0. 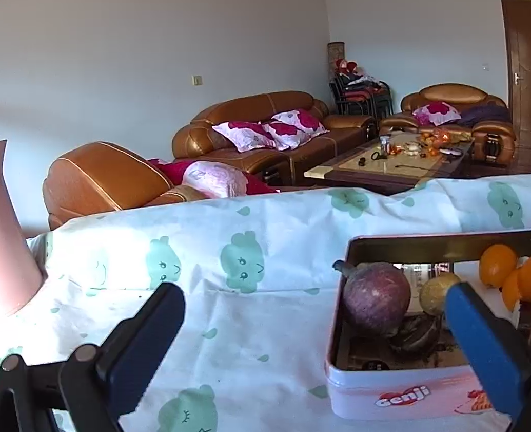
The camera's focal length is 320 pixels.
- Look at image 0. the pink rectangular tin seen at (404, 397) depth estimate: 13.6 cm
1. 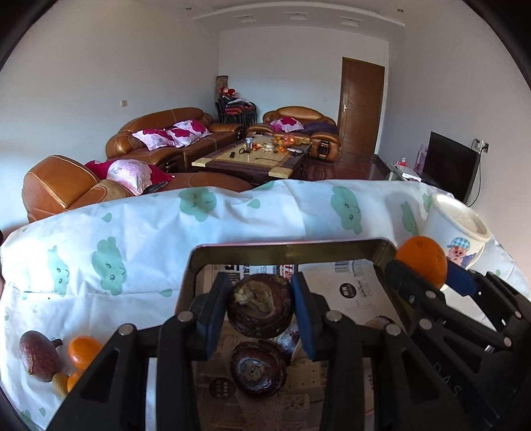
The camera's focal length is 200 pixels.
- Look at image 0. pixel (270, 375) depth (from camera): 20.1 cm
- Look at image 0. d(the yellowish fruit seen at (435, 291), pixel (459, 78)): 432.2 cm
